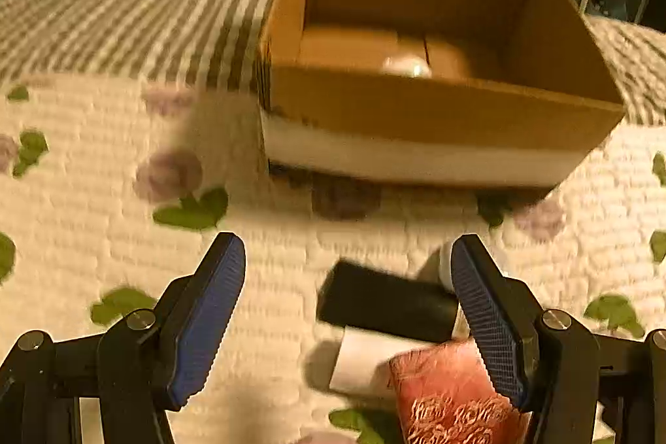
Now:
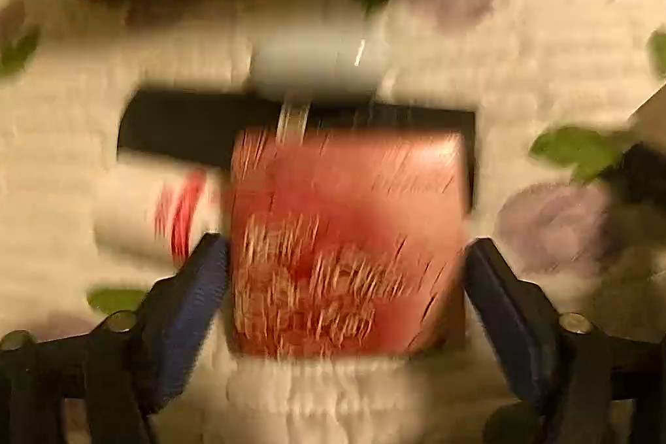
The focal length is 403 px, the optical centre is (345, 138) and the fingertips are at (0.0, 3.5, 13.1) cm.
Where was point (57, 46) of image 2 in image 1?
[250, 213]
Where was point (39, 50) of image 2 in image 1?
[231, 211]
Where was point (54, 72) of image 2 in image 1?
[254, 238]
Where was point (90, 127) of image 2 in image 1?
[291, 287]
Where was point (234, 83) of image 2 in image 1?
[412, 272]
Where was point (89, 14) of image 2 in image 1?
[273, 188]
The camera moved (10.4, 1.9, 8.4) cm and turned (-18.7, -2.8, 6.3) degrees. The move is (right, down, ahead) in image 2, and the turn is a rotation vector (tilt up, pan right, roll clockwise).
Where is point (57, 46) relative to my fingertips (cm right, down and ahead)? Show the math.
In image 1: (250, 213)
Lens distortion: too large to triangulate
Depth ≈ 17.0 cm
Right of the camera ≈ -15.4 cm
Down from the camera ≈ -4.9 cm
Offset = (right, down, depth) - fingertips = (-15.4, -4.9, 17.0) - (0.0, 3.5, 13.1) = (-15.4, -8.4, 3.9) cm
Is that point where the fingertips would close? no
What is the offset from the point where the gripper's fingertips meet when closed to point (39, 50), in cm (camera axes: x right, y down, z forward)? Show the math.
In image 1: (231, 211)
Lens distortion: too large to triangulate
Depth ≈ 16.8 cm
Right of the camera ≈ -16.6 cm
Down from the camera ≈ -4.8 cm
Offset = (right, down, depth) - fingertips = (-16.6, -4.8, 16.8) - (0.0, 3.5, 13.1) = (-16.6, -8.3, 3.7) cm
Is that point where the fingertips would close? no
